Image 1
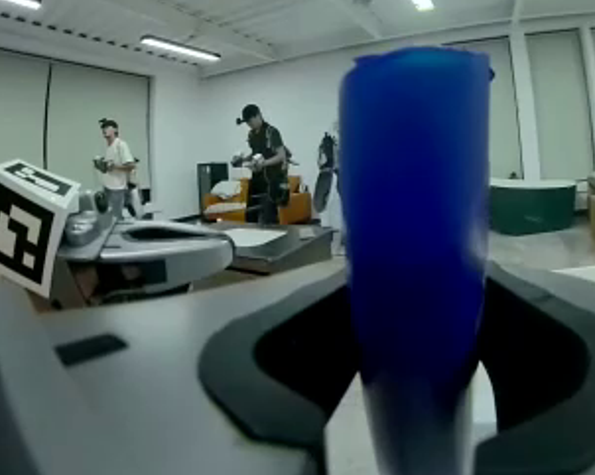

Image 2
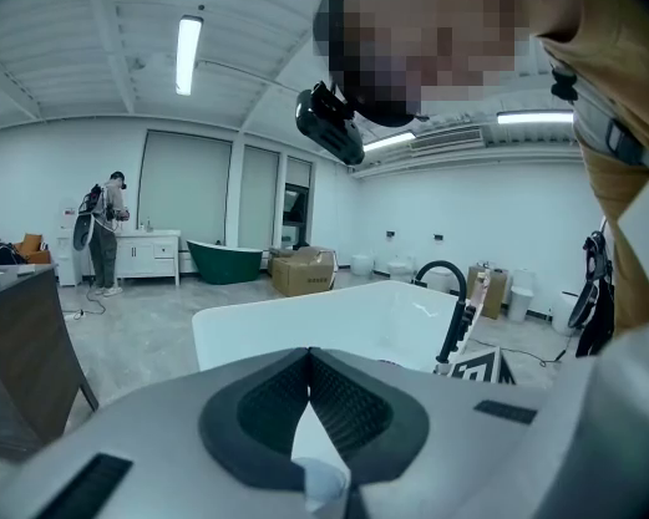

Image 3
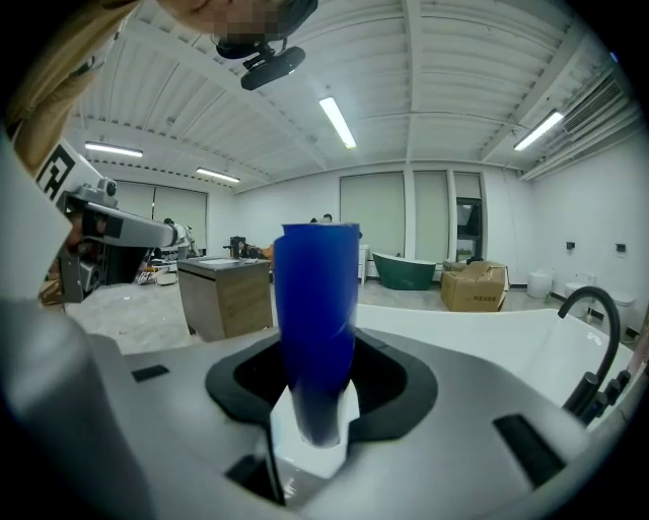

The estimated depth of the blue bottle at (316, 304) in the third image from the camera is 6 cm.
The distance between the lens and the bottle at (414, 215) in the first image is 6 cm.
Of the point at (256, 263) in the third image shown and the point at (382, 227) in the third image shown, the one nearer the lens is the point at (256, 263) in the third image shown.
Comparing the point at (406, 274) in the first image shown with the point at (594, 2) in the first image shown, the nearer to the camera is the point at (406, 274) in the first image shown.
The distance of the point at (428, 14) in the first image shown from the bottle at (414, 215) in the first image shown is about 411 cm.
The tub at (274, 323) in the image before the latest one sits 85 cm from the camera.
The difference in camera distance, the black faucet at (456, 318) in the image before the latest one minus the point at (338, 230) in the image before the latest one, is -412 cm.
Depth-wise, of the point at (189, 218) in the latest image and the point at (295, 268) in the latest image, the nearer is the point at (295, 268) in the latest image.
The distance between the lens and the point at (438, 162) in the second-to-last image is 333 cm.
